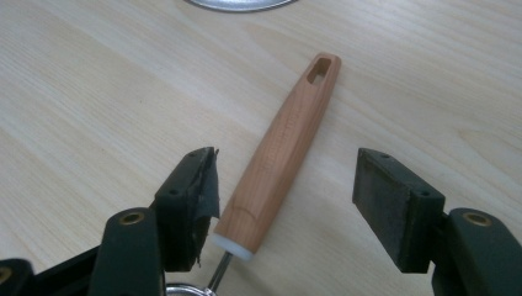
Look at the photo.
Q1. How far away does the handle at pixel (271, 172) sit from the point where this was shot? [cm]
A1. 13.1

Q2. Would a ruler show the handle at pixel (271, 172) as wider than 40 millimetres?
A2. No

